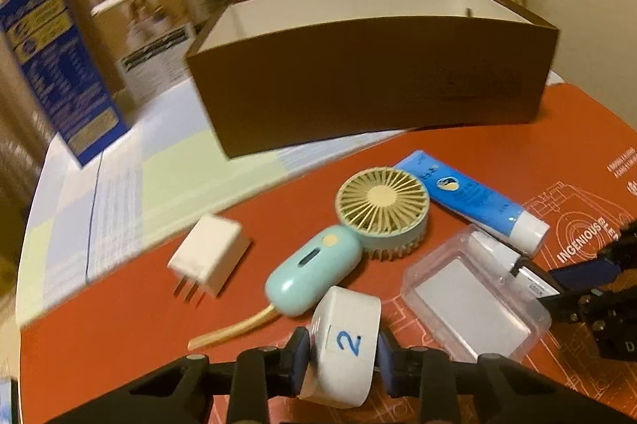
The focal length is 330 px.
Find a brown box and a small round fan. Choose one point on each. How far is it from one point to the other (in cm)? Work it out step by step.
Brown box: pixel (317, 59), depth ≈ 22.9 cm
Small round fan: pixel (383, 204), depth ≈ 21.3 cm
Difference across the image ≈ 13.2 cm
Depth difference = 22.9 − 21.3 = 1.6 cm
Total distance = √(difference across the image² + depth difference²) = √(13.2² + 1.6²) = 13.3 cm
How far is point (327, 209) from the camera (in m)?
0.261
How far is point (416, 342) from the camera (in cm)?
19.5
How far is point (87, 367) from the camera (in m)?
0.196
